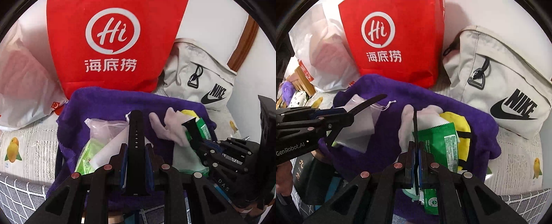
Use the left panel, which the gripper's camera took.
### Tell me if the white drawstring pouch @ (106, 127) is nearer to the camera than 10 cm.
No.

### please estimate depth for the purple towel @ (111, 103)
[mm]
Around 221 mm.

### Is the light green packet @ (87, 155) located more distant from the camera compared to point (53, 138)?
No.

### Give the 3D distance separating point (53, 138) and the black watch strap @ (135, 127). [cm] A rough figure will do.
Around 17 cm.

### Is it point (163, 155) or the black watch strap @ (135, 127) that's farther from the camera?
Point (163, 155).

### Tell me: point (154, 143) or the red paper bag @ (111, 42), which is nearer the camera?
The red paper bag @ (111, 42).

